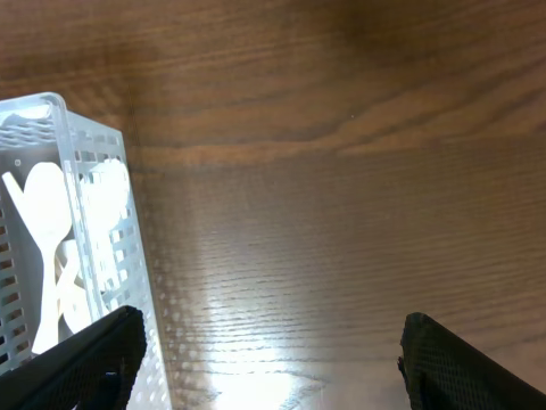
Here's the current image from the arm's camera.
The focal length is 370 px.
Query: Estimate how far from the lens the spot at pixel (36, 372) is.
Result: 2.5 in
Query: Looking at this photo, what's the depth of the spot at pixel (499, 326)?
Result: 11.0 in
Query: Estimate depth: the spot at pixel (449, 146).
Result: 10.6 in
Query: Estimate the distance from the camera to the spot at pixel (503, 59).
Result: 10.3 in
